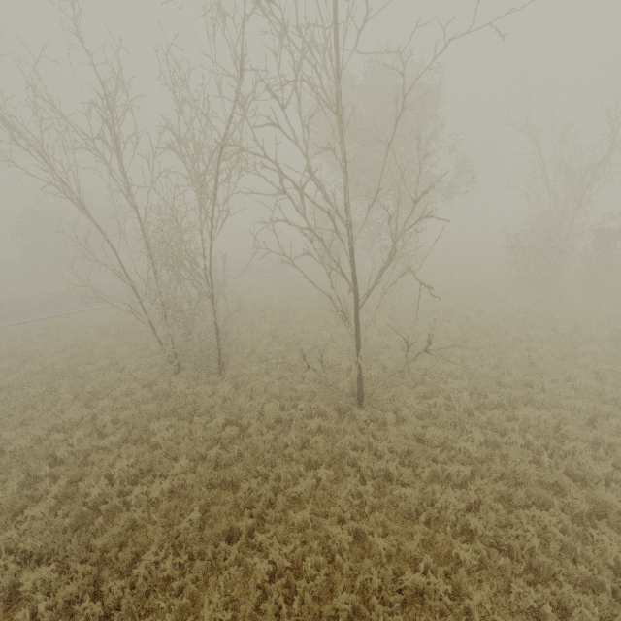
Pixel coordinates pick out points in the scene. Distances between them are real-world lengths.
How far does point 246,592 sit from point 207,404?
18.7ft

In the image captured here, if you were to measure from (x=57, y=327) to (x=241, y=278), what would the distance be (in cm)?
1237

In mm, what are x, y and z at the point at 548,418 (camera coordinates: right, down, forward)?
(7001, 3179, 9125)

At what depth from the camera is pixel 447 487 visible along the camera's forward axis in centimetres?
750

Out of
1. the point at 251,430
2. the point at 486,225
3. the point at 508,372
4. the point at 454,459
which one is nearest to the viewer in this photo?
the point at 454,459

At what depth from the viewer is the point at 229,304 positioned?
19344mm

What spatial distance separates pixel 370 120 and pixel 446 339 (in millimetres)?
13543

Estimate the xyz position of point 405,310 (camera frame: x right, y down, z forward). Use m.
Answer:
(5.27, 0.03, 17.28)

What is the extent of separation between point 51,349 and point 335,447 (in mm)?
14954

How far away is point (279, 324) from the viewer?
639 inches

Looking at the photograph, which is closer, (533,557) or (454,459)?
(533,557)

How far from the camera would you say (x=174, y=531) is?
6555 millimetres

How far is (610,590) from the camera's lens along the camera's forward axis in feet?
17.4

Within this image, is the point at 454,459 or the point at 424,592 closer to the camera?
the point at 424,592

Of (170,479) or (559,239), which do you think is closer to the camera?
(170,479)

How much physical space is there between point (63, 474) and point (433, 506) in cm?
934

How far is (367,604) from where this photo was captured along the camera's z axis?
558 centimetres

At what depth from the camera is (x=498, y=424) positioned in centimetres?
908

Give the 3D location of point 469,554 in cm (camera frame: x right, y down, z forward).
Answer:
(306, 470, 598)

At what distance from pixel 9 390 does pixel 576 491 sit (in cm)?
1874

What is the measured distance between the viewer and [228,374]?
12.4 m

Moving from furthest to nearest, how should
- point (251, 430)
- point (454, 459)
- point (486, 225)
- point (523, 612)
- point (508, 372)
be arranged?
1. point (486, 225)
2. point (508, 372)
3. point (251, 430)
4. point (454, 459)
5. point (523, 612)
